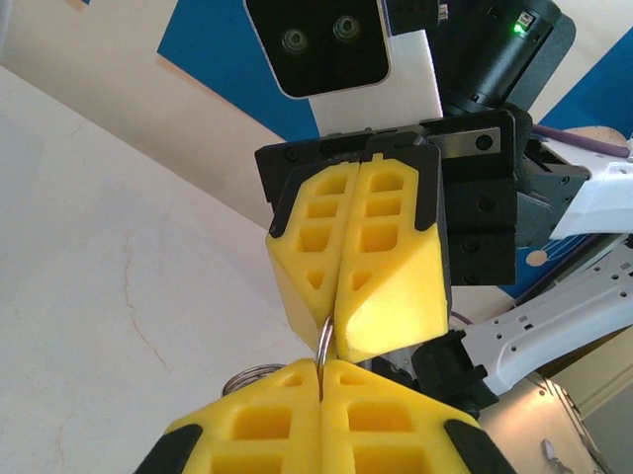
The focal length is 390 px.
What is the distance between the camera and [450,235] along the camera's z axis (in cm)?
15.4

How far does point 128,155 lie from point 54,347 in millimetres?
339

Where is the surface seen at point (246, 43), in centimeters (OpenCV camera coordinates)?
(-10.5, -28.8, 57.8)

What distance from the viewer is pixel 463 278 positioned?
15.9 centimetres

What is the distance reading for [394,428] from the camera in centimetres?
7.3

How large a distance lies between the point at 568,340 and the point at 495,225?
0.302 metres

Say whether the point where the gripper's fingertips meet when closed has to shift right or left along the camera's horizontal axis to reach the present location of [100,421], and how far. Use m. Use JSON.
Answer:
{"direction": "left", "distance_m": 0.173}

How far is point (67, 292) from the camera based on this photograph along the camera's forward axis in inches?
14.42

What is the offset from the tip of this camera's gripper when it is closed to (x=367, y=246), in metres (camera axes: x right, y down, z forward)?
(0.012, -0.032, 0.013)

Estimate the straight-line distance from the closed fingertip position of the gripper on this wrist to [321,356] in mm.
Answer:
8

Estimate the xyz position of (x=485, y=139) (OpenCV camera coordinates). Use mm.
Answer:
(63, -36, 145)

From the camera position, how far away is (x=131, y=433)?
1.018ft

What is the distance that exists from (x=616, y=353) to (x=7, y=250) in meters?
2.204

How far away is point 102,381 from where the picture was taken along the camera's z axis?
0.327 metres

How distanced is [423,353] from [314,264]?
375mm

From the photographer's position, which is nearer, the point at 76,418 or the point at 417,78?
the point at 417,78

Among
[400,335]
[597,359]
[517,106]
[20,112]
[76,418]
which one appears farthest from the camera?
[597,359]

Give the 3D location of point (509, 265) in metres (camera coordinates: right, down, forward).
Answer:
(0.075, 0.011, 0.151)

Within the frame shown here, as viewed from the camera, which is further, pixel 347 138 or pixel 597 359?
pixel 597 359

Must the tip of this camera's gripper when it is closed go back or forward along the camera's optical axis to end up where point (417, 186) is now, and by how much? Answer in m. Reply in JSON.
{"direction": "forward", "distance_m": 0.019}

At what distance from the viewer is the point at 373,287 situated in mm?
93

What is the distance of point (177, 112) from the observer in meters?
0.634

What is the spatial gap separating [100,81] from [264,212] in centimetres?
33.9

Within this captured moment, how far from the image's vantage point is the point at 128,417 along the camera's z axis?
318mm

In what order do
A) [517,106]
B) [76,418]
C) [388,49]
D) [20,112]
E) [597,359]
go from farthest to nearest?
[597,359] → [20,112] → [76,418] → [517,106] → [388,49]

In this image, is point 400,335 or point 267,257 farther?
point 267,257
